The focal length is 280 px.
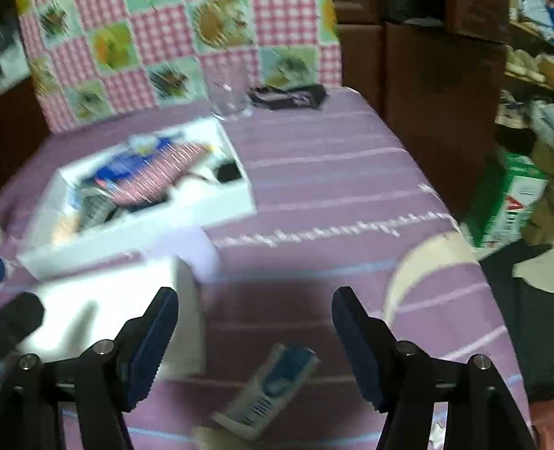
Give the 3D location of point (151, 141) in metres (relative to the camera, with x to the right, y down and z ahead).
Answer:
(-0.165, -0.110, 0.333)

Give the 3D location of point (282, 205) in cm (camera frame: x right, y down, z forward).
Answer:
(0.6, -2.0, 28.6)

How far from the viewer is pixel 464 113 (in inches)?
22.81

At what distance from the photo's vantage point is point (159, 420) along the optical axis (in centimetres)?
14.2

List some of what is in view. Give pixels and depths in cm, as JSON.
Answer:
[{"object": "small tube", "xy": [271, 390], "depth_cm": 15.7}]

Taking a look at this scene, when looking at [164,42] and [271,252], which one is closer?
[271,252]

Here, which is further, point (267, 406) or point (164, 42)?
point (164, 42)

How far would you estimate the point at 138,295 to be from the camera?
5.88 inches

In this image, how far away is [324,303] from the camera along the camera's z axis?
0.202m

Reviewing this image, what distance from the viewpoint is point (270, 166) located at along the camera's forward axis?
341 mm

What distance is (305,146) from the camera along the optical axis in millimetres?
368

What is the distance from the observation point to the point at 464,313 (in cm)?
17.7

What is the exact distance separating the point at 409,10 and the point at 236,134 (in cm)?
45.7

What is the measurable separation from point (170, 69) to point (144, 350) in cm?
59.6

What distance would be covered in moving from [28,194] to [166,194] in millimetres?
409

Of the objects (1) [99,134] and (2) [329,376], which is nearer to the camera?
(2) [329,376]

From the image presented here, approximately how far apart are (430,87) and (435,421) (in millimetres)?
665

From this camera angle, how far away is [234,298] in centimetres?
21.2
